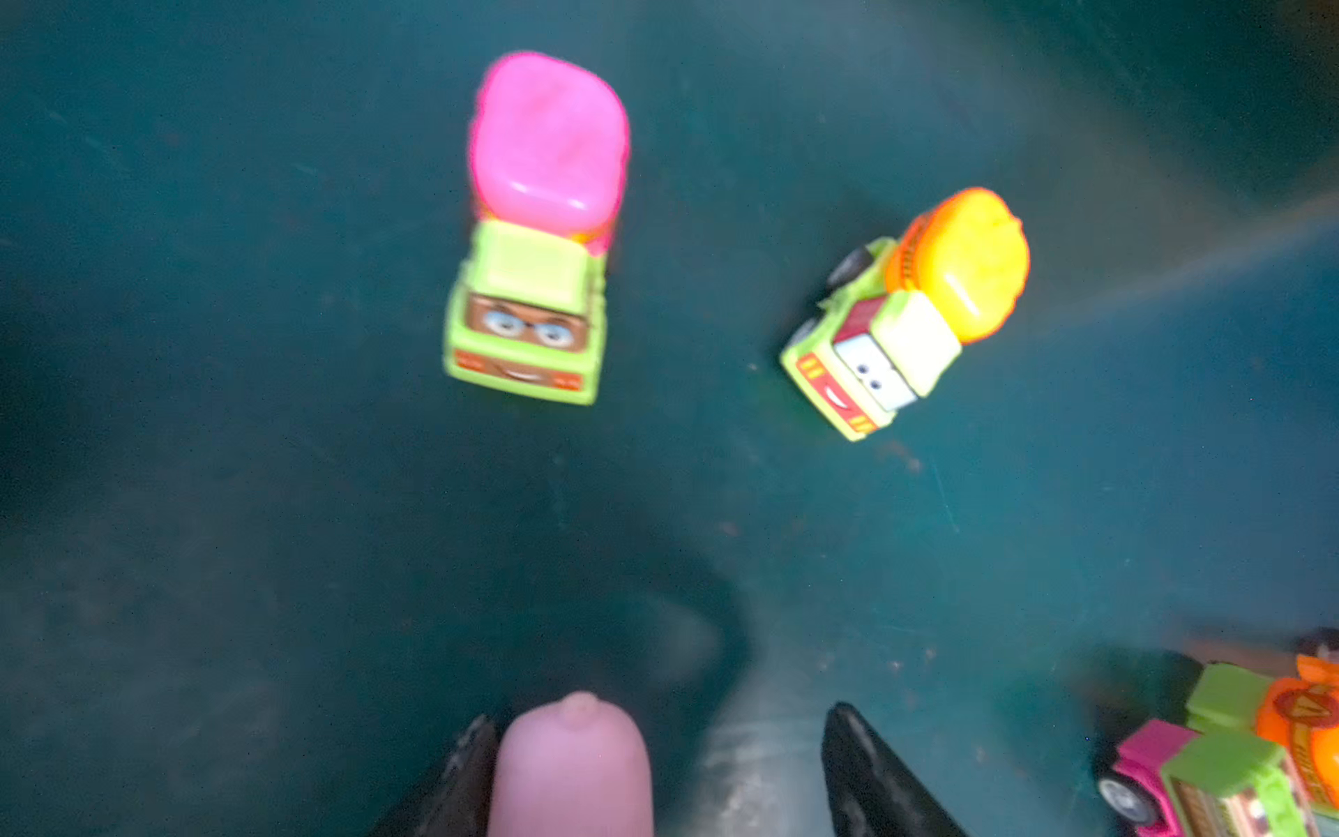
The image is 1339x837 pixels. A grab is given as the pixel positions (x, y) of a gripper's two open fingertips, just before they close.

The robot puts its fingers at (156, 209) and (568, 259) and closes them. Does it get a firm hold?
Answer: No

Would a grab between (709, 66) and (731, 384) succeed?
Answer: No

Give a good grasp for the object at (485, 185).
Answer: [[418, 247], [649, 295]]

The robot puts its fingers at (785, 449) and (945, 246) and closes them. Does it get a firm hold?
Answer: Yes

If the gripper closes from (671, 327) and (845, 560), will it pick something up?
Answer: No

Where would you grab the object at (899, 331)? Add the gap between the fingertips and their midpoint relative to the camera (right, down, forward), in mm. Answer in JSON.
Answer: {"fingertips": [[798, 261], [928, 398]], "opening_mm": 49, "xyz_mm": [53, -32, 121]}

